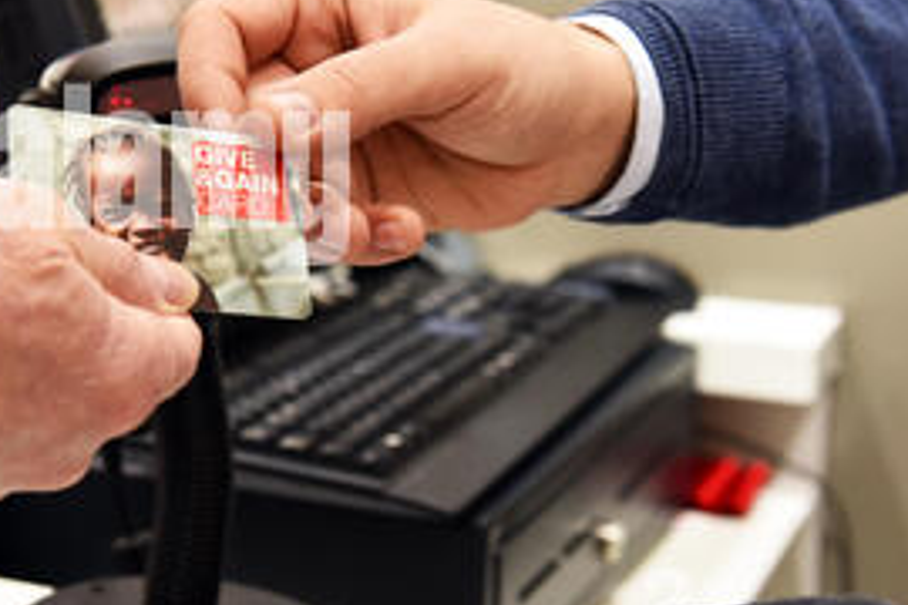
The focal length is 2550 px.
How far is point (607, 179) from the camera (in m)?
0.921
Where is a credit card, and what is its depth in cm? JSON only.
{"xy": [176, 199], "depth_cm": 73.5}
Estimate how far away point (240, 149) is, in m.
0.752
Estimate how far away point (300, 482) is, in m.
1.015
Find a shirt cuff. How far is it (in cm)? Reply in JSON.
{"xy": [644, 119], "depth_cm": 90.5}
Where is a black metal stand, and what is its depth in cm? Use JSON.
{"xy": [186, 586], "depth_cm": 92.2}
